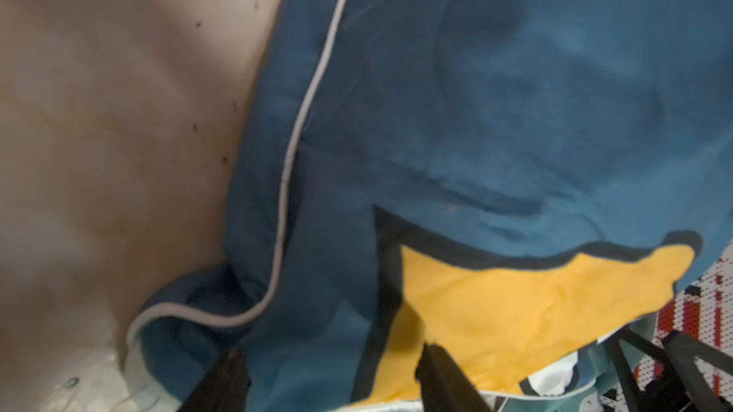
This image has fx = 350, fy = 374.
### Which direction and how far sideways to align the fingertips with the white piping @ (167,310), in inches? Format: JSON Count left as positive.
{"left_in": 2.0}

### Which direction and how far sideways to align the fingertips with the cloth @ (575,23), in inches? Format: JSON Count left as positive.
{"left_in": -2.4}

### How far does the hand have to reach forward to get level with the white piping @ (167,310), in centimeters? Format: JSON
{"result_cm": 1.5}

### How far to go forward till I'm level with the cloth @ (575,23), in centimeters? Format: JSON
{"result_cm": 2.9}

